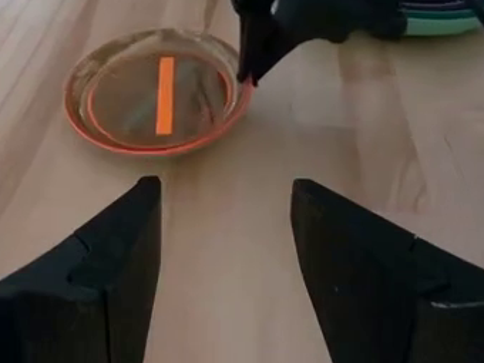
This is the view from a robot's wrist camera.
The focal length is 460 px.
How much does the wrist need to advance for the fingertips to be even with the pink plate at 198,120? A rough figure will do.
Close to 25 cm.
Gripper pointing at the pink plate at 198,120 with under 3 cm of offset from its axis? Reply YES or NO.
NO
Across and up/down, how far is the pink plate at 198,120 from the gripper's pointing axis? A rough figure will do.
Shift 1 cm left and 7 cm down.
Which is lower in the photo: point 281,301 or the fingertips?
In the photo, point 281,301 appears lower than the fingertips.
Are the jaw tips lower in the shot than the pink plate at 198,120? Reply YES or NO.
YES.
